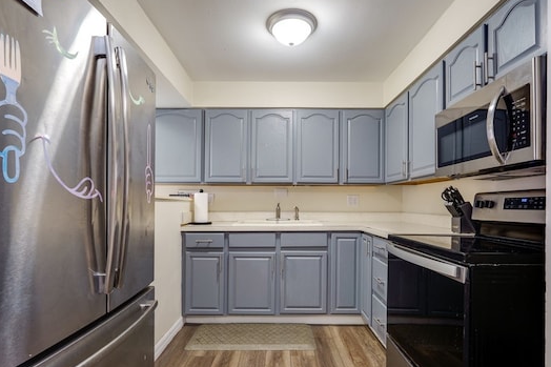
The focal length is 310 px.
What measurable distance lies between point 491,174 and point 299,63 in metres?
1.76

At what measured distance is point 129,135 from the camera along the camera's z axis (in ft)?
3.52

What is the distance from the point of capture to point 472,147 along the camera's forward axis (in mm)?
1480

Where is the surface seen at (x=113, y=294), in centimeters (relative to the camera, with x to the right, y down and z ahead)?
(-55, 38, 102)

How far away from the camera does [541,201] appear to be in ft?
4.37

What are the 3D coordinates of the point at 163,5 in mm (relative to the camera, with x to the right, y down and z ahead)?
(-686, -1086, 1942)

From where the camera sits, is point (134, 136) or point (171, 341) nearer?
point (134, 136)

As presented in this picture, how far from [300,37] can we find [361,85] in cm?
123

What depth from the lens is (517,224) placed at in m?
1.45

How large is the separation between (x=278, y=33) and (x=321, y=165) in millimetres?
1312

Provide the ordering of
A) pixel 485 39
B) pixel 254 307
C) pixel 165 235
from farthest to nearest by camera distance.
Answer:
pixel 254 307, pixel 165 235, pixel 485 39

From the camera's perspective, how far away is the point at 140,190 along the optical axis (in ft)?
4.01

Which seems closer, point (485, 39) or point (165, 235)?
point (485, 39)

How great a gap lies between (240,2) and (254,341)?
7.70 feet

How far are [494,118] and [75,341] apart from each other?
1.70 m

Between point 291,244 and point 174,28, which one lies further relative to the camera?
point 291,244

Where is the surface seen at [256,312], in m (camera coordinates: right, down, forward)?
(-0.17, 1.14, 2.62)

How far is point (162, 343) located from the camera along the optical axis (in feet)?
7.09

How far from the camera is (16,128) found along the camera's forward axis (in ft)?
2.26

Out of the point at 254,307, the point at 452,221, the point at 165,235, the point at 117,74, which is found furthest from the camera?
the point at 254,307

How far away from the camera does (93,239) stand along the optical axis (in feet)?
2.96

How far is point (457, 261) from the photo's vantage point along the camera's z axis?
3.66ft

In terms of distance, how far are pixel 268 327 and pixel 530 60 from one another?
242 cm
